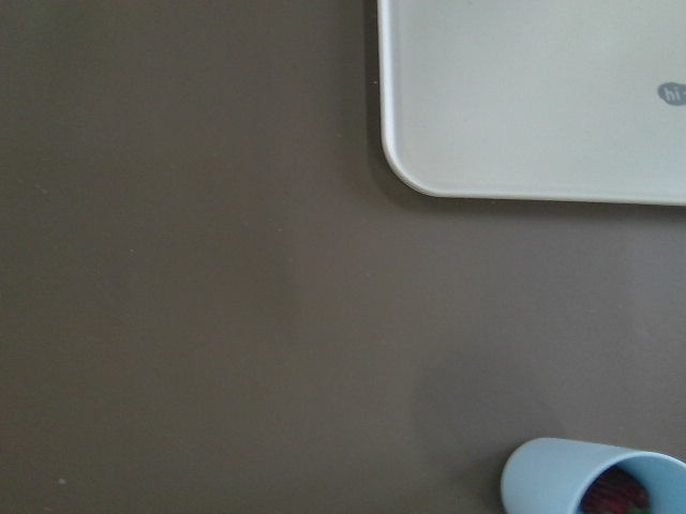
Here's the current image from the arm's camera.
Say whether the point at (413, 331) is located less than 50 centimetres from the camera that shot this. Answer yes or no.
yes
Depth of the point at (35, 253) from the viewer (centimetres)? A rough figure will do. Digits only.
27
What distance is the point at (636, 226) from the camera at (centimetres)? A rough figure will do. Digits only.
31
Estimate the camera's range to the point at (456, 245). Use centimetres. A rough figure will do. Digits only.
30
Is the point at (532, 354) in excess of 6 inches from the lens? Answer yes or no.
yes
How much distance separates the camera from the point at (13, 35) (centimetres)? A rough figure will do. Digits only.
28
